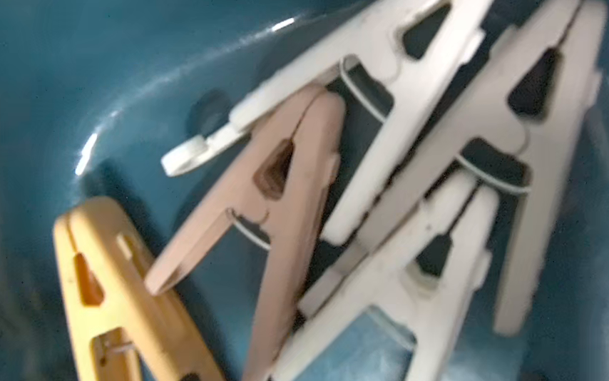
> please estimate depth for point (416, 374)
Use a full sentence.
The distance between the camera and point (416, 374) comes out to 9.7 centimeters.
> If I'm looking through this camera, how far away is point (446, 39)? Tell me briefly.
Point (446, 39) sits 8.1 centimeters from the camera.
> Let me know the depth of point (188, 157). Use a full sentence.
The distance between the camera and point (188, 157) comes out to 10.7 centimeters.
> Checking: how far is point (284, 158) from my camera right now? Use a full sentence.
From the look of it, point (284, 158) is 10.2 centimeters from the camera.
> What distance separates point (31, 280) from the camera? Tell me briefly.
The camera sees point (31, 280) at a depth of 12.8 centimeters.
